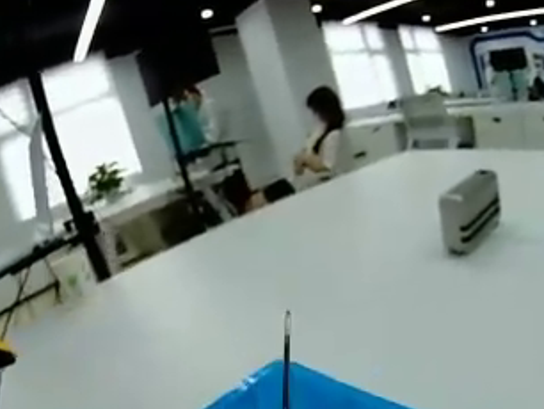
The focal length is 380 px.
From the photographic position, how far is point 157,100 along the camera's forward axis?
1931 millimetres

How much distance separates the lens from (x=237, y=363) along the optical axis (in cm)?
29.0

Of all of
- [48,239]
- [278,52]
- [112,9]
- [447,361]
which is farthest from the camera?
[278,52]

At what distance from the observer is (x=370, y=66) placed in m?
5.595

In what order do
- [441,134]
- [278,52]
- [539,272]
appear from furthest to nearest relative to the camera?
[278,52]
[441,134]
[539,272]

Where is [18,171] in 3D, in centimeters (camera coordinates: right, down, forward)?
(-273.0, -48.0, 341.3)

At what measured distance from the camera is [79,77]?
12.420 ft

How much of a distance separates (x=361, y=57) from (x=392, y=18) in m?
1.070

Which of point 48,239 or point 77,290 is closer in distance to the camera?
point 77,290

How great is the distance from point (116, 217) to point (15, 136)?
2.661 meters

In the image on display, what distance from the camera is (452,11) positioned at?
5.331 meters

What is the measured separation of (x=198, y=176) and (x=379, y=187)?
1523mm

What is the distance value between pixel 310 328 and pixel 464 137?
9.175 feet

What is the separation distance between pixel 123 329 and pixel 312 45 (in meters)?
4.197

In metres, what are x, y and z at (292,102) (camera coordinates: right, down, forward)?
(0.212, -1.107, 3.939)

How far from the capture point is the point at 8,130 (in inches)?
131.41

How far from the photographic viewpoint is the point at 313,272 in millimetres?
428

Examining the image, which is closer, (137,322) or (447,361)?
(447,361)

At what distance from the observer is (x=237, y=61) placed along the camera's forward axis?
4.719 meters

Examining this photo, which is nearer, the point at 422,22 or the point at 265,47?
the point at 265,47

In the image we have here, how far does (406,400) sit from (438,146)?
9.351ft

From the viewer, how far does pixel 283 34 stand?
385.0 cm

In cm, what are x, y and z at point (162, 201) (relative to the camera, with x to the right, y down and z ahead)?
(-59.2, -2.6, 198.7)
